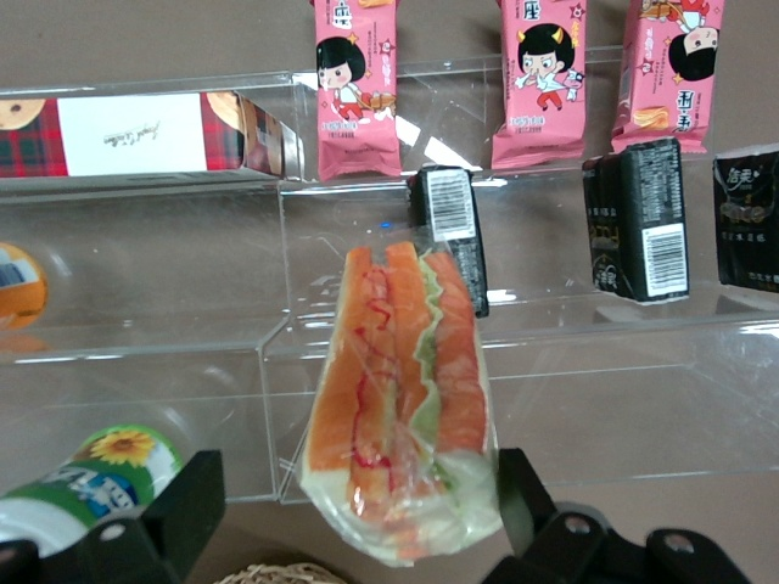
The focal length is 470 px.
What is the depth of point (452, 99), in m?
0.344
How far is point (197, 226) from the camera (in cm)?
35.6
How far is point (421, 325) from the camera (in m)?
0.156
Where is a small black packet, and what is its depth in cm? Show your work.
Location: (634, 194)
Opposite edges: (630, 146), (641, 301)
Apparent size = sqrt((641 - 630)**2 + (301 - 146)**2) = 155 px
Real size ~ 7.2 cm
Depth = focal length * real size / apparent size = 470 * 7.2 / 155 = 21.8 cm
